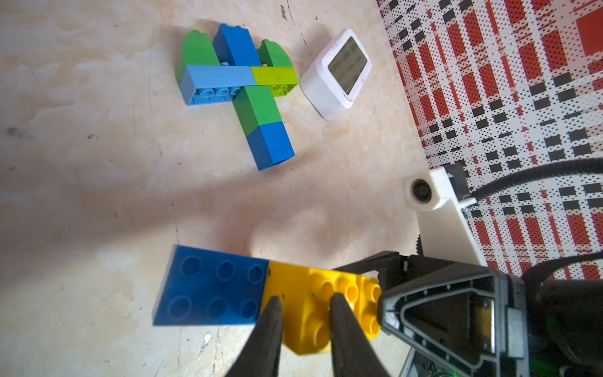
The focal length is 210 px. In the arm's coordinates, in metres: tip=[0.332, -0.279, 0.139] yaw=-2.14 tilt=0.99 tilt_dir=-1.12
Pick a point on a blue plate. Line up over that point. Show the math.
Blue plate: at (211, 294)
Spot straight below the gripper: (304, 306)
Error right in the picture ≈ -0.032 m
Error up in the picture ≈ 0.004 m
Picture right, in the arm's axes = (cos(yaw), sin(yaw)) = (cos(-2.14), sin(-2.14)) = (-0.539, -0.842)
Picture up, in the arm's axes = (-sin(yaw), cos(yaw)) = (0.842, -0.539)
Move = error right × picture right + error up × picture up = -0.032 × (-0.539, -0.842) + 0.004 × (0.842, -0.539) = (0.021, 0.025) m
Goal = tip + move = (0.332, -0.279) + (0.021, 0.025) = (0.353, -0.254) m
Length of the move = √(0.021² + 0.025²) = 0.033 m
Lined up before moving (within 0.02 m)? 0.033 ≥ 0.02, so no
